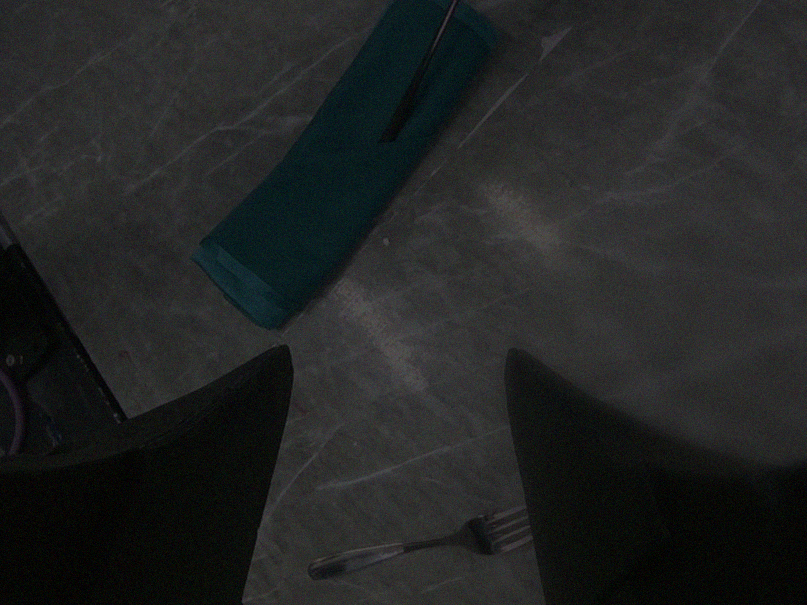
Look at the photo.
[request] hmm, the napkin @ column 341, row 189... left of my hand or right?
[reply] left
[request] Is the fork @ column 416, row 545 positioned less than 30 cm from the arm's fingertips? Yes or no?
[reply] yes
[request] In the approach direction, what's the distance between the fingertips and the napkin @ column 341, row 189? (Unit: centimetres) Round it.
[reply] 18 cm
